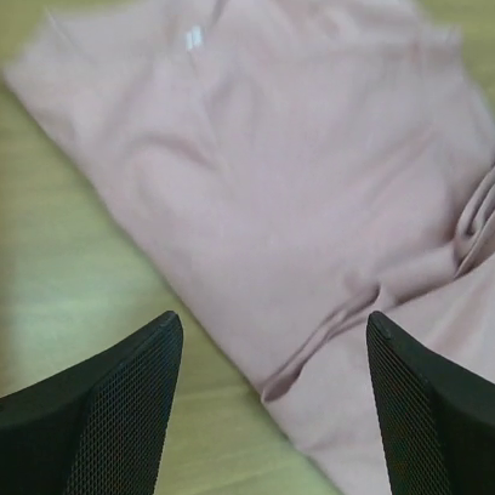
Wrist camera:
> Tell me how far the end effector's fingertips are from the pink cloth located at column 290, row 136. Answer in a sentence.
The pink cloth located at column 290, row 136 sits 184 mm from the gripper's fingertips.
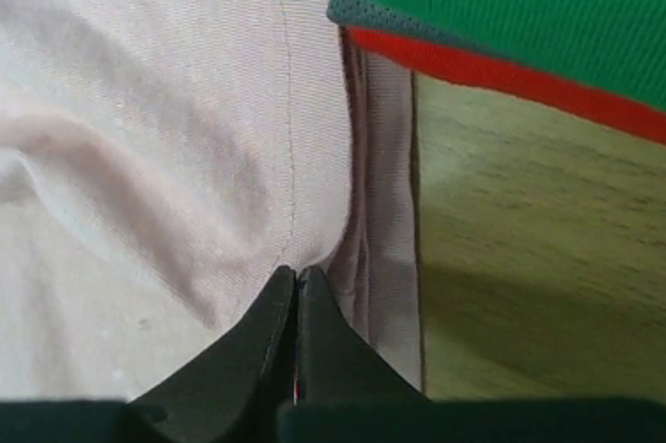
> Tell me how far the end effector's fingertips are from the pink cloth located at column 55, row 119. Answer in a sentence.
The pink cloth located at column 55, row 119 sits 86 mm from the gripper's fingertips.
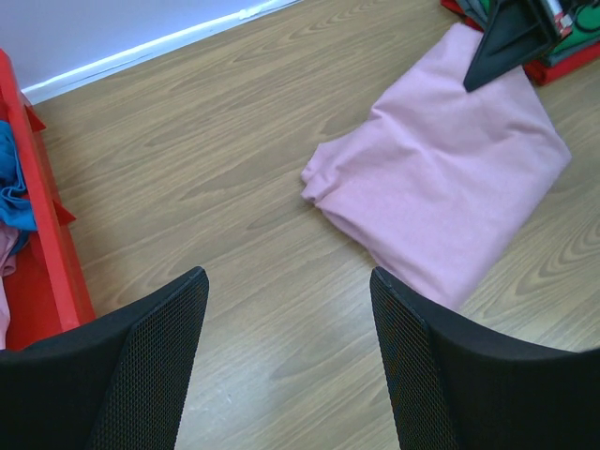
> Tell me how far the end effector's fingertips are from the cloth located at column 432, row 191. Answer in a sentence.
The cloth located at column 432, row 191 sits 285 mm from the gripper's fingertips.
